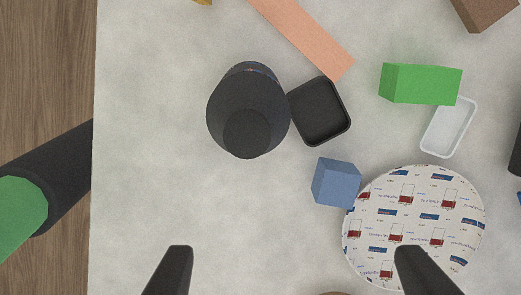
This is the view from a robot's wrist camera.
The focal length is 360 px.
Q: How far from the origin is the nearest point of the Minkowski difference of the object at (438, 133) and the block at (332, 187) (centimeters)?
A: 7.5
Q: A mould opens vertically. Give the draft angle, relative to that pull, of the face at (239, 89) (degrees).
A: 28
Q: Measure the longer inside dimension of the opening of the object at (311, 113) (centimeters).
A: 6.1
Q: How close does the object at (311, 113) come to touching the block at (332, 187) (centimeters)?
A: 1.8
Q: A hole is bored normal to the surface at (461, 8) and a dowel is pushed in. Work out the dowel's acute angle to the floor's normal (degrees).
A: 90
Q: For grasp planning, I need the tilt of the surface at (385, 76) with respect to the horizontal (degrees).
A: 90
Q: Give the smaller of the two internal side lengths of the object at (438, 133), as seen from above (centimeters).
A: 3.7
